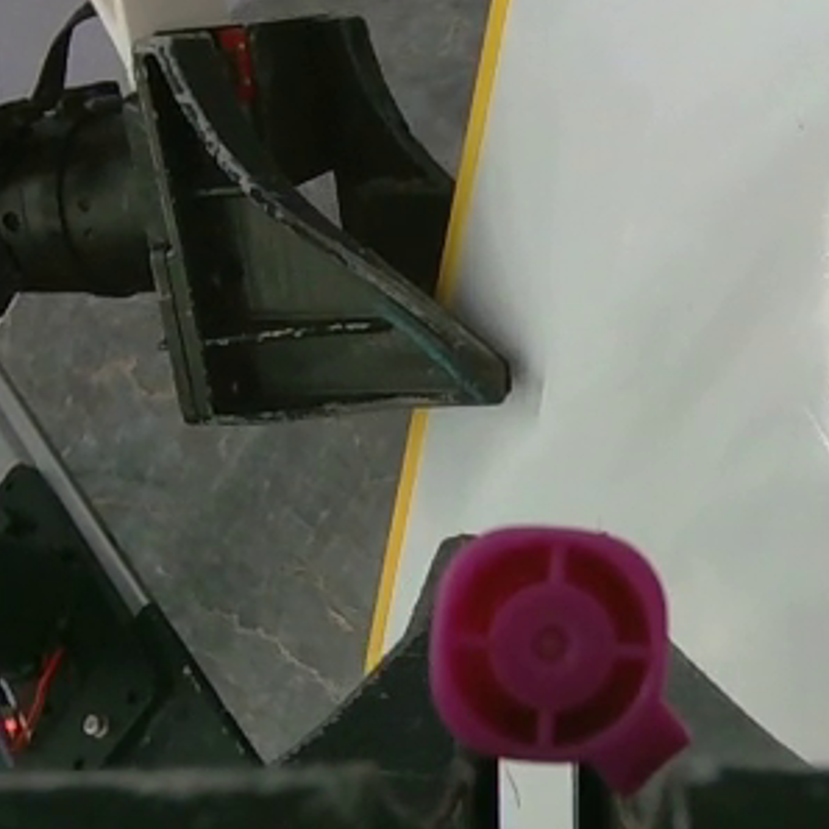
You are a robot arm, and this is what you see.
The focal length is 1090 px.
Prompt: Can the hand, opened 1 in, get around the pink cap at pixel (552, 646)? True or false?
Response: true

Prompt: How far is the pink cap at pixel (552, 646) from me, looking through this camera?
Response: roughly 7.0 cm

